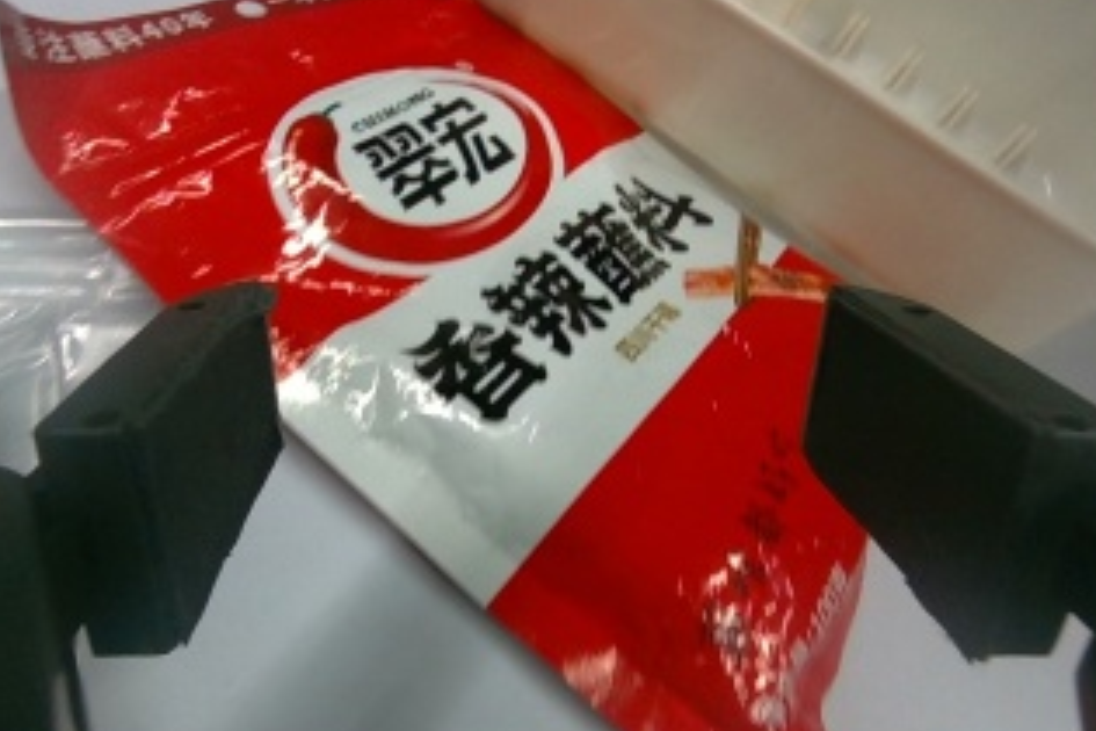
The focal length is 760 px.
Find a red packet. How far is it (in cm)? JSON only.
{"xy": [318, 134], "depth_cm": 18.7}
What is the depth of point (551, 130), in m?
0.216
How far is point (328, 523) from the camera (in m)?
0.142
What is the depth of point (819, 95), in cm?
19.5
